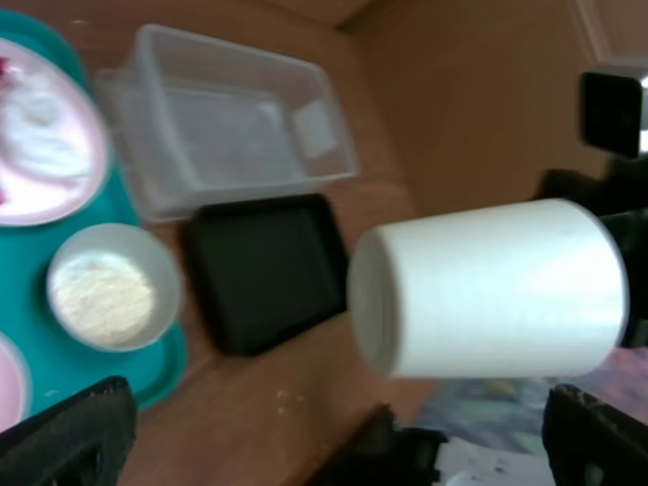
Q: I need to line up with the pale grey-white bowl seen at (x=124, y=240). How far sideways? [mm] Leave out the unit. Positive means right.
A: -215
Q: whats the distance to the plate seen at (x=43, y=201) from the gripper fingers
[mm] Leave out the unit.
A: 428
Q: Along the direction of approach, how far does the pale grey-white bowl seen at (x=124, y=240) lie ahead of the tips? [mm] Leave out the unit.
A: 321
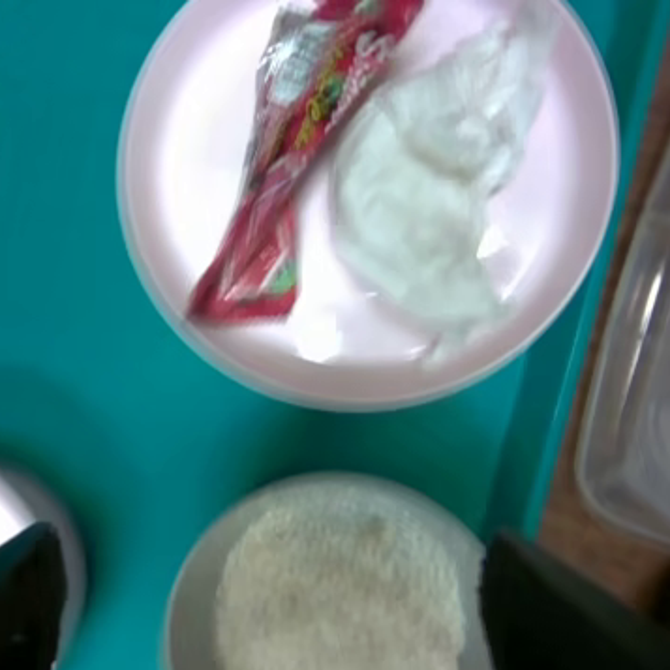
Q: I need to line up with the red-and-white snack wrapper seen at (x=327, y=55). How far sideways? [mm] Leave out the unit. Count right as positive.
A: 19
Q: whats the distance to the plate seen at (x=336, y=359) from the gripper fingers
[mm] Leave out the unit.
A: 153
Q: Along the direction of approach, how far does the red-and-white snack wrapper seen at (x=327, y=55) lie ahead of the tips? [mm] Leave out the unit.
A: 163
